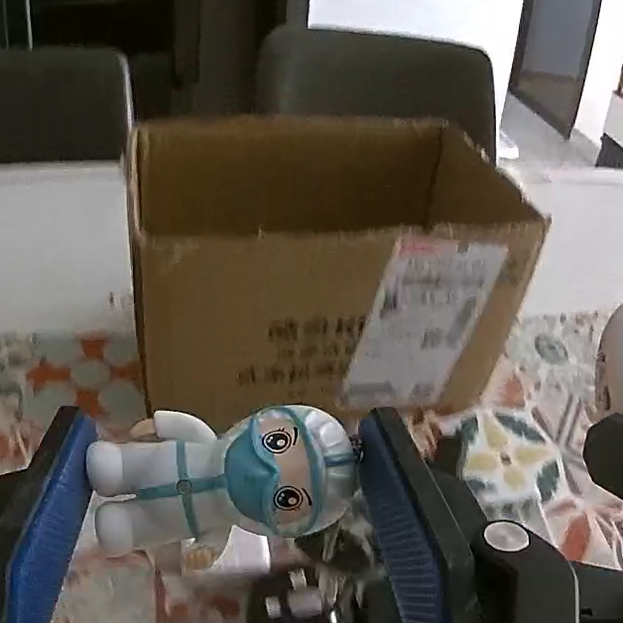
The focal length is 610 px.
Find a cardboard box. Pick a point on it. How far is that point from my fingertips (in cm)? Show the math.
Where the fingertips would meet: at (225, 426), depth ~ 13.1 cm
Cardboard box: at (285, 266), depth ~ 30.3 cm
Forward = object depth - fingertip depth = 30.3 - 13.1 = 17.2 cm
Right of the fingertips ~ 2.9 cm
Down from the fingertips ~ -3.5 cm
Distance = sqrt(forward**2 + right**2 + down**2) = sqrt(17.2**2 + 2.9**2 + (-3.5)**2) = 17.8 cm
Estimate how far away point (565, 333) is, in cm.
47.5
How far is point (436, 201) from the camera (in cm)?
45.5
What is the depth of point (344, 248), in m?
0.302
